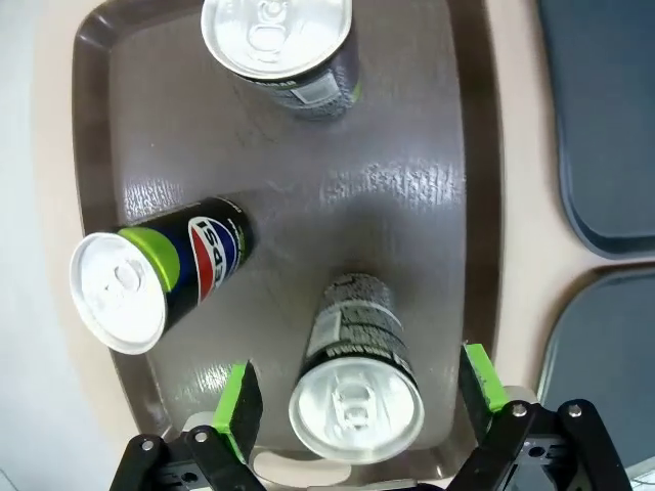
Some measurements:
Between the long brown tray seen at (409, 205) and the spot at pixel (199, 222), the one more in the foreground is the spot at pixel (199, 222).
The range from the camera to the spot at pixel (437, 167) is 23 centimetres.
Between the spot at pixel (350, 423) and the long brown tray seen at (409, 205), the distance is 15 centimetres.
